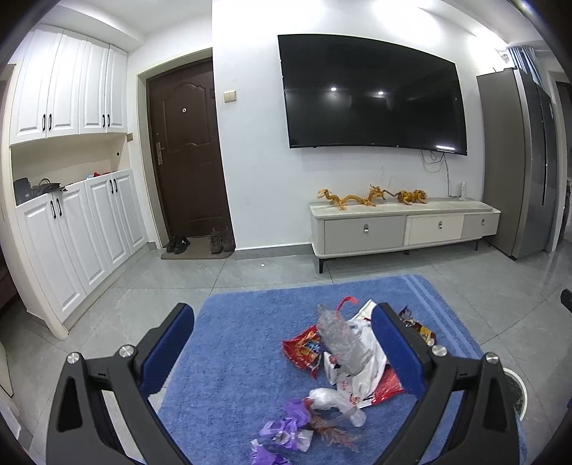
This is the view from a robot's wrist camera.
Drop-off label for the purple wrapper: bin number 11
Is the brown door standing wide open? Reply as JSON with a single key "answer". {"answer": "no"}
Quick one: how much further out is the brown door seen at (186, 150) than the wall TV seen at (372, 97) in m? The brown door seen at (186, 150) is farther by 0.81 m.
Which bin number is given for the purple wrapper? Bin number 11
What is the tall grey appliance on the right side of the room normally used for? It is a refrigerator, used to keep food and drinks cold.
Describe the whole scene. This is a bright room with white walls, grey floor tiles and white cupboards on the left. A large television hangs above a low cabinet with golden dragon-like figures on it. Crumpled bags and wrappers lie on a blue rug, with two gripper arms reaching in from the front.
